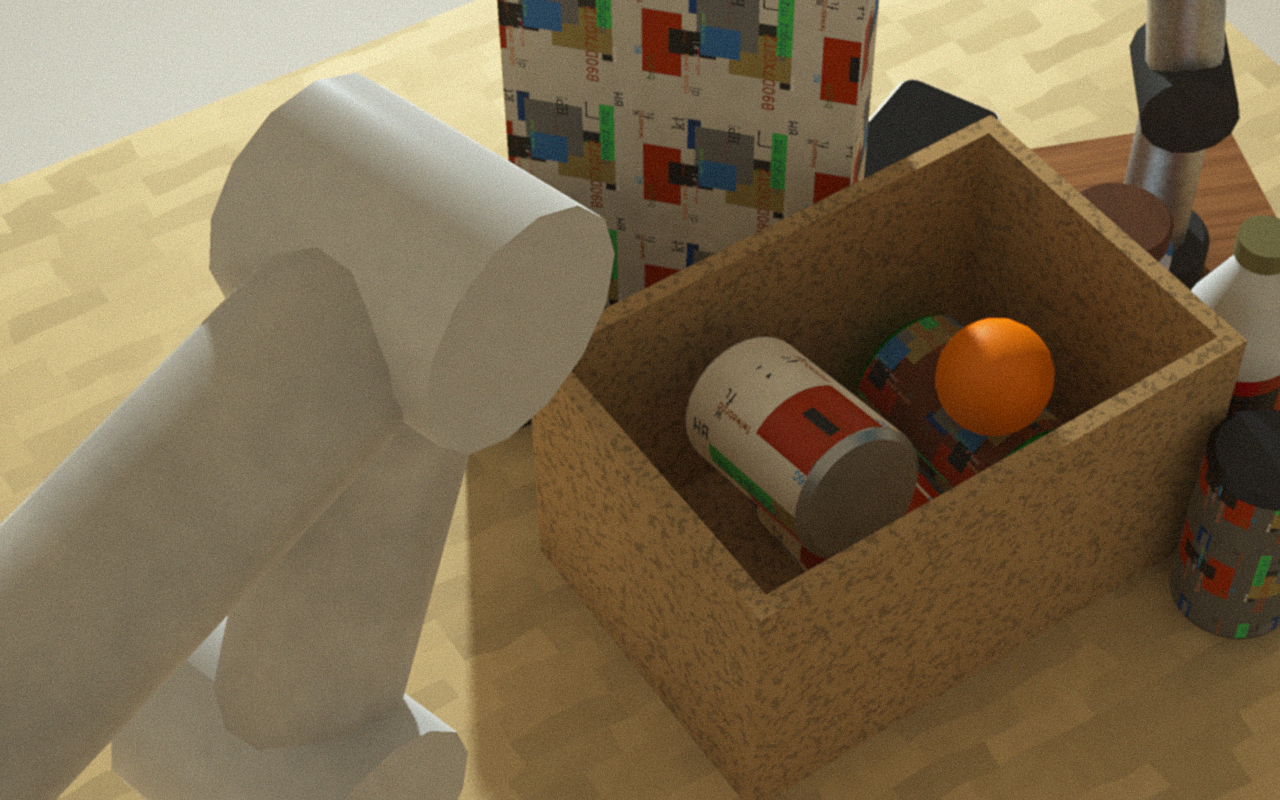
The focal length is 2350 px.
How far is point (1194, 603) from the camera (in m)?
1.25
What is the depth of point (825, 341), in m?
1.31
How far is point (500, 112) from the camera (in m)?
1.53
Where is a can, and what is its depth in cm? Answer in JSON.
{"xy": [800, 445], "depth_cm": 114.5}
